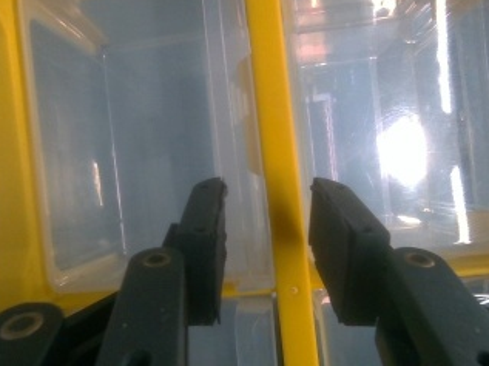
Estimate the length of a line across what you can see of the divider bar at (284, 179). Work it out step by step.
Actual span ≈ 1.2 cm
Opposite edges: (266, 182), (299, 178)
Span in pixels = sqrt((299 - 266)^2 + (182 - 178)^2) = 33 px
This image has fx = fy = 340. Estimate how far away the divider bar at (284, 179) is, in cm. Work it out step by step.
Depth = focal length * actual span / span in pixels = 340 * 1.2 / 33 = 12.4 cm
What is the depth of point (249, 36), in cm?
11.4
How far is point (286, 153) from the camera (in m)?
0.113
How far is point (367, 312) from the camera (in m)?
0.075
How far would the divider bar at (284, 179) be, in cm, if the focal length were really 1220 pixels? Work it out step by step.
Depth = focal length * actual span / span in pixels = 1220 * 1.2 / 33 = 44.4 cm
